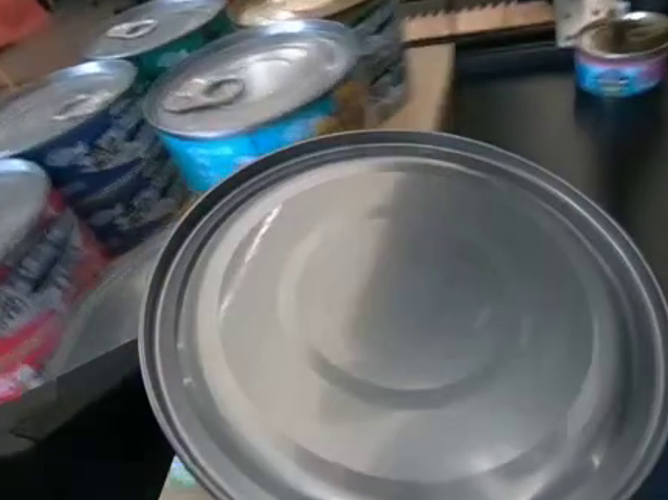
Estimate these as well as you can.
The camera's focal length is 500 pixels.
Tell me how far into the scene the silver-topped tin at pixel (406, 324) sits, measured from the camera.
About 8.2 cm
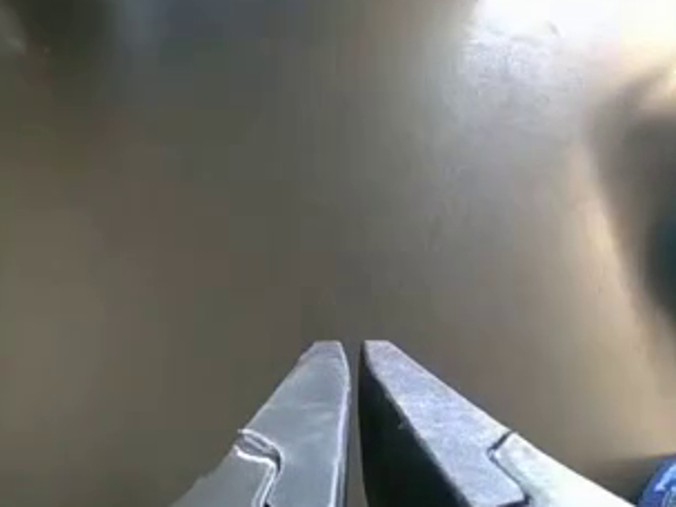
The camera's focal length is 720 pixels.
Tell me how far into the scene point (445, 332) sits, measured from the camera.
About 25.0 cm
